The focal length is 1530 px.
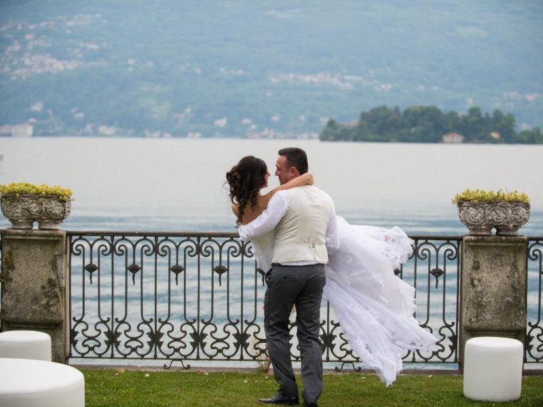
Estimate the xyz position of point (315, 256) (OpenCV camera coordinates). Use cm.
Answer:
(33, 39, 1142)

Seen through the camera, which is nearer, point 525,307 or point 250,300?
point 525,307

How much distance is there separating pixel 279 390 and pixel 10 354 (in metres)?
2.21

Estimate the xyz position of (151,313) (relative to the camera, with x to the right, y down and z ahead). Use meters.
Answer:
(-2.40, 2.21, 30.70)

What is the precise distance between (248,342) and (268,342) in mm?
3461

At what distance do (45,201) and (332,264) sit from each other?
10.8 ft

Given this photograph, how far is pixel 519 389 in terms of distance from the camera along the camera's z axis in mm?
12369

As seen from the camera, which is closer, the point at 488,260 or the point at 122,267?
the point at 488,260

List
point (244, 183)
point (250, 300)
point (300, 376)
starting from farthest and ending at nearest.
1. point (250, 300)
2. point (300, 376)
3. point (244, 183)

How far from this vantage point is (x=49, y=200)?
14.4m

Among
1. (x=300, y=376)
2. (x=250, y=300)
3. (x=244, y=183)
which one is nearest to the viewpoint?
(x=244, y=183)

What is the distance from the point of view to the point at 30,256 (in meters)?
14.6

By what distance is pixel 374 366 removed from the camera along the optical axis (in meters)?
11.9

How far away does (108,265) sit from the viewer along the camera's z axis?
39.8 m

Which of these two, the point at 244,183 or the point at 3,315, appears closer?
the point at 244,183

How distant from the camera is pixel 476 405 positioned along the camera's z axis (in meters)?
12.1

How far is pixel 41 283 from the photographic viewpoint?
14601mm

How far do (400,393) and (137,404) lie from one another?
2379 millimetres

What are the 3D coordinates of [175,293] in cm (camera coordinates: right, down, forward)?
(-227, 212, 3617)

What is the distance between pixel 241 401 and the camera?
40.6 ft

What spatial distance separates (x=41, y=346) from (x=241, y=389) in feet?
6.14

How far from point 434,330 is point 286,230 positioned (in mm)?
15385

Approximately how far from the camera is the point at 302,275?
11331 millimetres
